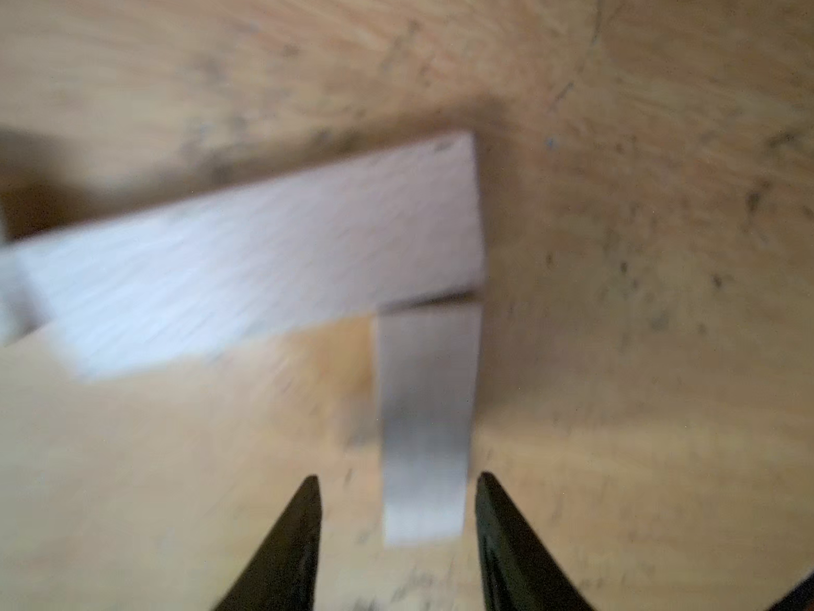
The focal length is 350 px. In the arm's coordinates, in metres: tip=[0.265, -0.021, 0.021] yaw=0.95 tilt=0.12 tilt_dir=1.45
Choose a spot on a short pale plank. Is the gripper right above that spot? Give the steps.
Short pale plank: pixel (426, 418)
Spot straight below the gripper: (390, 486)
Offset right in the picture ≈ 0.009 m
Offset up in the picture ≈ 0.024 m
Picture right, in the arm's axes = (cos(yaw), sin(yaw)) = (cos(0.95), sin(0.95)) = (0.582, 0.813)
Picture up, in the arm's axes = (-sin(yaw), cos(yaw)) = (-0.813, 0.582)
Move = offset right · picture right + offset up · picture up = 0.009 · (0.582, 0.813) + 0.024 · (-0.813, 0.582) = (-0.014, 0.021) m
Goal = tip + move = (0.265, -0.021) + (-0.014, 0.021) = (0.251, 0.000) m
Length of the move = √((-0.014)² + 0.021²) = 0.025 m
Lined up (within 0.02 m)? 0.025 ≥ 0.02, so no
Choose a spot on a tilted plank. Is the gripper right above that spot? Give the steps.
Tilted plank: pixel (251, 255)
Spot straight below the gripper: (390, 486)
Offset right in the picture ≈ -0.028 m
Offset up in the picture ≈ 0.063 m
Picture right, in the arm's axes = (cos(yaw), sin(yaw)) = (cos(0.95), sin(0.95)) = (0.582, 0.813)
Picture up, in the arm's axes = (-sin(yaw), cos(yaw)) = (-0.813, 0.582)
Move = offset right · picture right + offset up · picture up = -0.028 · (0.582, 0.813) + 0.063 · (-0.813, 0.582) = (-0.068, 0.014) m
Goal = tip + move = (0.265, -0.021) + (-0.068, 0.014) = (0.197, -0.007) m
Length of the move = √((-0.068)² + 0.014²) = 0.069 m
Lined up (within 0.02 m)? 0.069 ≥ 0.02, so no
